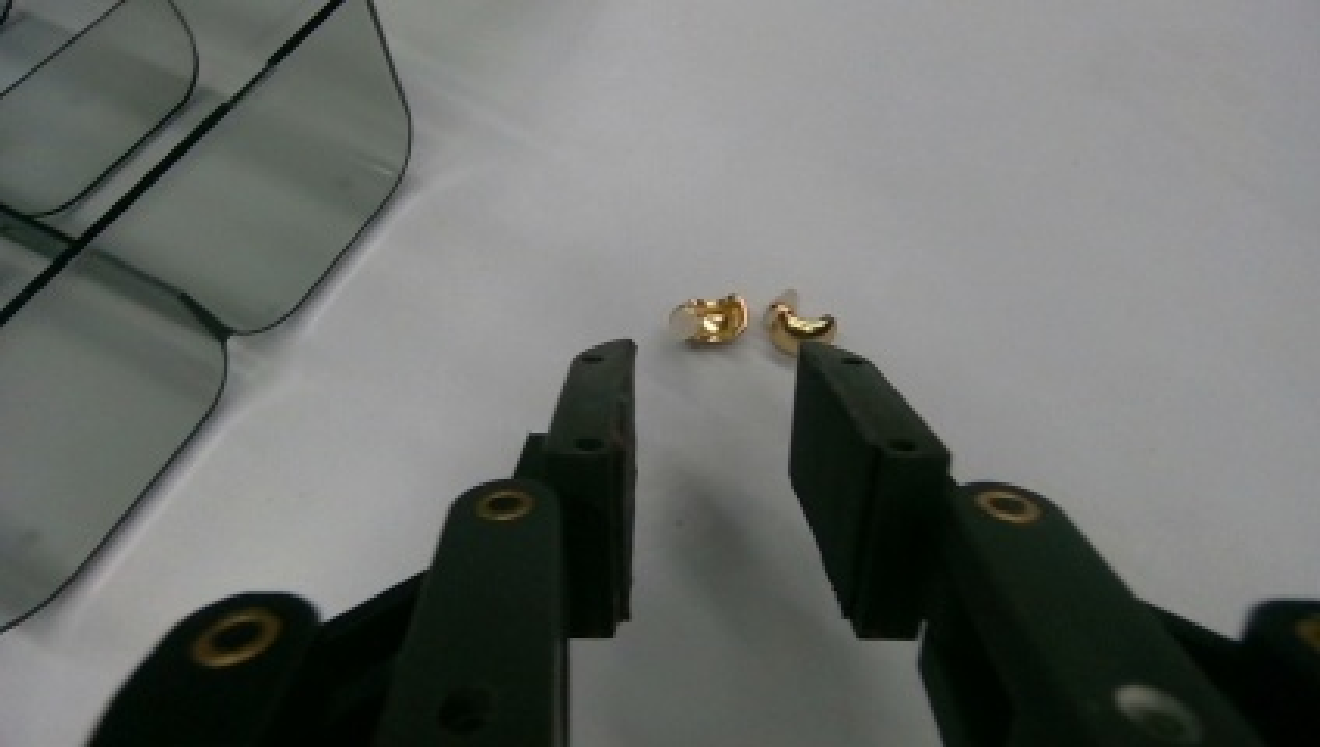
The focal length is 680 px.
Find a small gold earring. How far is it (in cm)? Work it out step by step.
Pixel: (708, 322)
Edge pixels: (670, 327), (744, 316)
Apparent span = √((744 - 670)² + (327 - 316)²) = 75 px
Actual span ≈ 1.5 cm
Distance from the camera = focal length × actual span / apparent span = 680 × 1.5 / 75 = 13.6 cm
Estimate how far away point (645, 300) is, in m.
0.143
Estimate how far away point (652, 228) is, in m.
0.151
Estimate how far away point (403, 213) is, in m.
0.150
